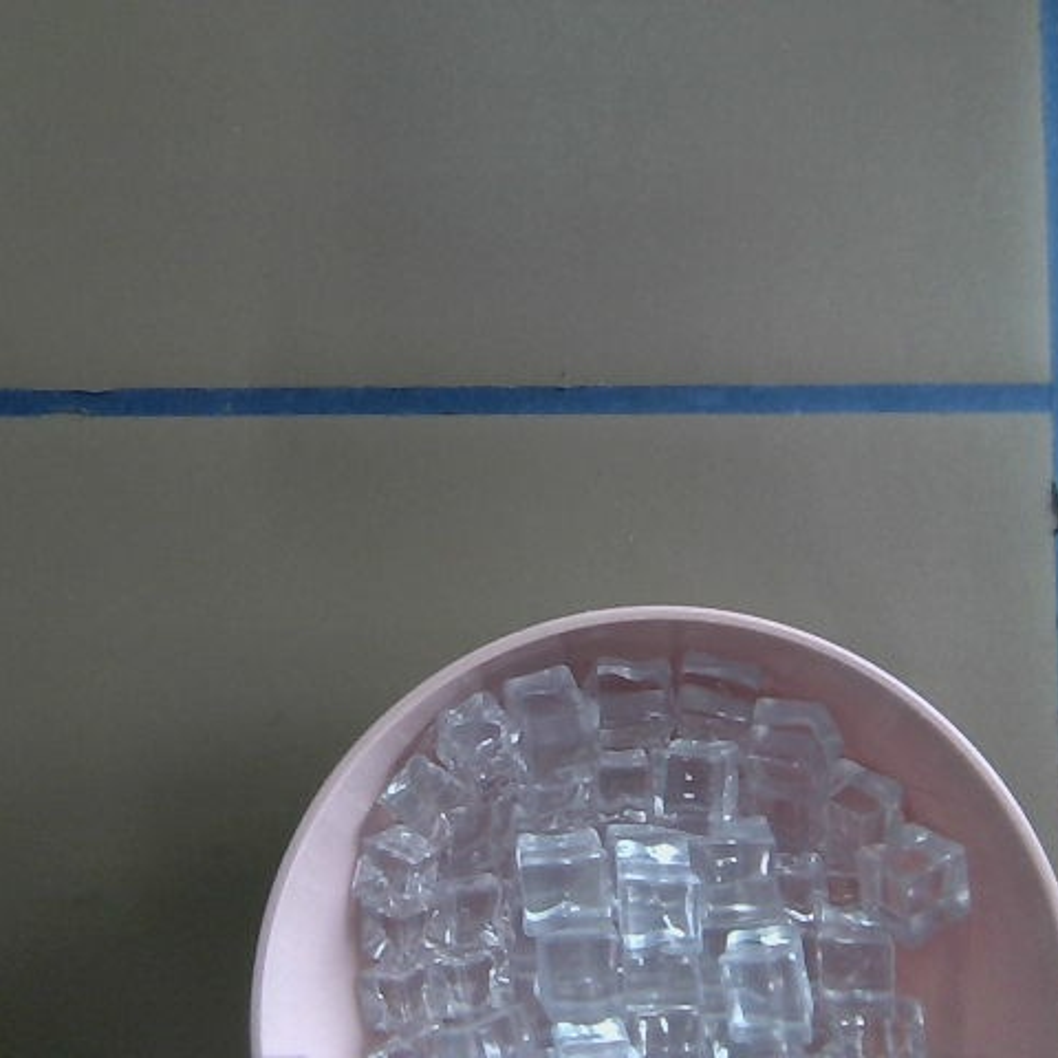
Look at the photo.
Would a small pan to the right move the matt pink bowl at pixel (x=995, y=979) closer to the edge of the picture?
no
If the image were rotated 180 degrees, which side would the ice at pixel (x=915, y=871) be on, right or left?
left
